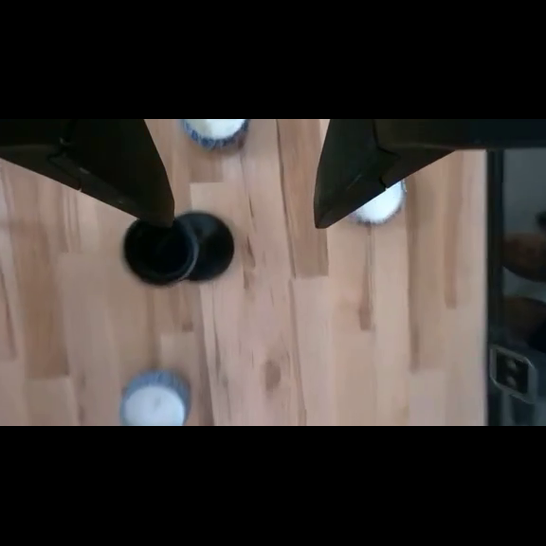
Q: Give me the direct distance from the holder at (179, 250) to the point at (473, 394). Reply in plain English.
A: The vector from the holder at (179, 250) to the point at (473, 394) has a length of 39.5cm.
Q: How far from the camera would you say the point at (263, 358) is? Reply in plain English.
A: As far as I can tell, the point at (263, 358) is 32.8cm from the camera.
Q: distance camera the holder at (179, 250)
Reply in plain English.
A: From the viewpoint of this photo, the holder at (179, 250) is 14.6cm away.
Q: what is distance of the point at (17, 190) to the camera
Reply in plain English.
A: Looking through the camera, the point at (17, 190) is about 27.8cm away.
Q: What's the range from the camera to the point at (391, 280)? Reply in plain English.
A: The distance between the lens and the point at (391, 280) is 34.0cm.
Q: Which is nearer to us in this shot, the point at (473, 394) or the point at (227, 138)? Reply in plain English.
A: Between the point at (473, 394) and the point at (227, 138), the one that comes first in depth is the point at (227, 138).
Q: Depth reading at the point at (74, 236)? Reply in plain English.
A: Looking through the camera, the point at (74, 236) is about 28.9cm away.
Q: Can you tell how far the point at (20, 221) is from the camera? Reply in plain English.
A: In this image, the depth of the point at (20, 221) is roughly 28.0cm.
